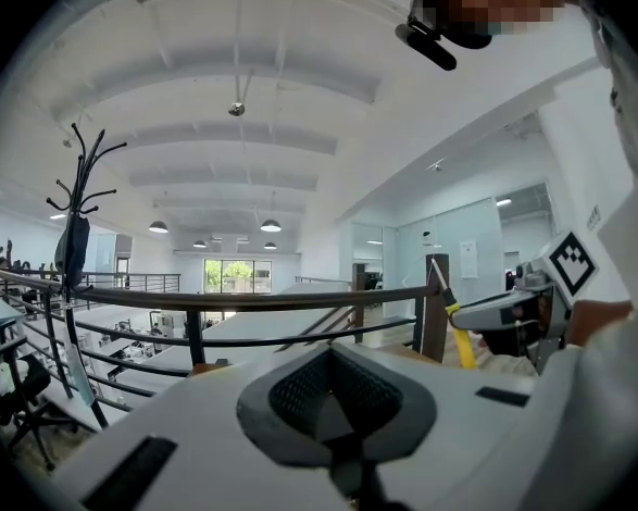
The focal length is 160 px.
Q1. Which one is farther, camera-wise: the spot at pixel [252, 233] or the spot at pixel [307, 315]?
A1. The spot at pixel [252, 233]

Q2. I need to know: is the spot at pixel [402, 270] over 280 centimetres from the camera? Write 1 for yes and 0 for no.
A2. 1

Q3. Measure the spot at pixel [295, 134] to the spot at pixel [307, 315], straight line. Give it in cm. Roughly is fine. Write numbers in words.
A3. Three hundred fifty centimetres

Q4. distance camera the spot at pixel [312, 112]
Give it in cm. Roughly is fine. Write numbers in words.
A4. Two hundred forty-six centimetres

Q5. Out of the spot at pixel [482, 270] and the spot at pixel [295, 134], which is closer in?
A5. The spot at pixel [482, 270]

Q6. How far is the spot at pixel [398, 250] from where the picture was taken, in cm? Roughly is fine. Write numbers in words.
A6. Four hundred twelve centimetres

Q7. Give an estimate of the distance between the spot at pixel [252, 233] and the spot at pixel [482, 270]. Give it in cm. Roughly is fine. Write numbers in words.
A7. Six hundred eighty-three centimetres

